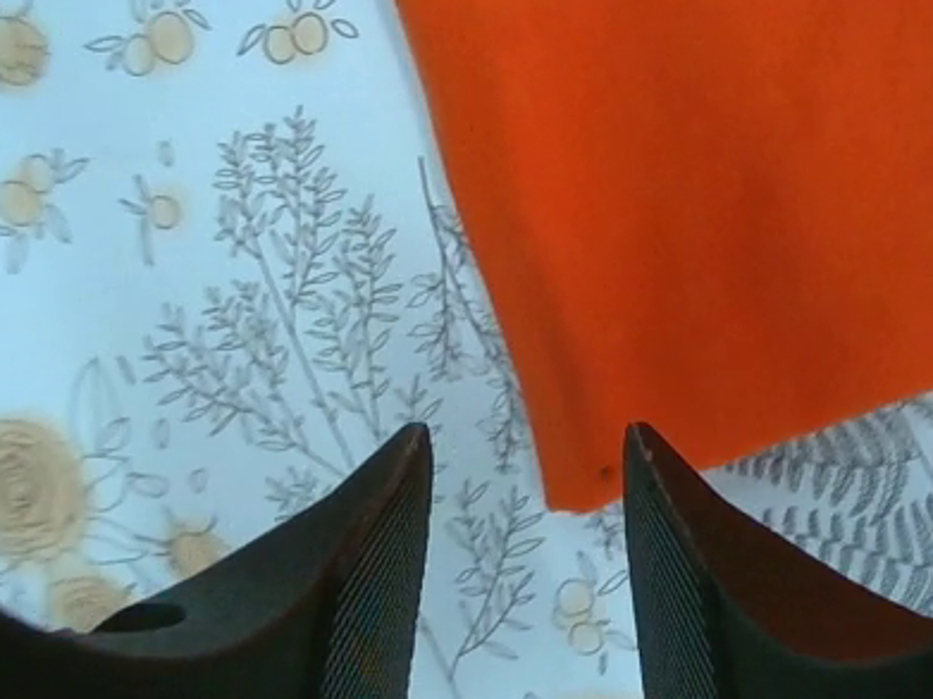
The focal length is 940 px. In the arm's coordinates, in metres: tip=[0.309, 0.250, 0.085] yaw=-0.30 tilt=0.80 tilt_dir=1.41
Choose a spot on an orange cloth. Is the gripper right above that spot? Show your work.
Orange cloth: at (857, 67)
Where the gripper would land: (565, 388)
Gap right in the image: about 0.059 m
Gap up in the image: about 0.067 m
Image right, in the arm's axes = (cos(yaw), sin(yaw)) = (cos(-0.30), sin(-0.30)) = (0.955, -0.296)
Image up, in the arm's axes = (-sin(yaw), cos(yaw)) = (0.296, 0.955)
Move = gap right * image right + gap up * image up = 0.059 * (0.955, -0.296) + 0.067 * (0.296, 0.955) = (0.076, 0.047) m
Goal = tip + move = (0.309, 0.250) + (0.076, 0.047) = (0.385, 0.297) m
Distance to move = sqrt(0.076^2 + 0.047^2) = 0.089 m
Lined up (within 0.02 m)? 0.089 >= 0.02, so no
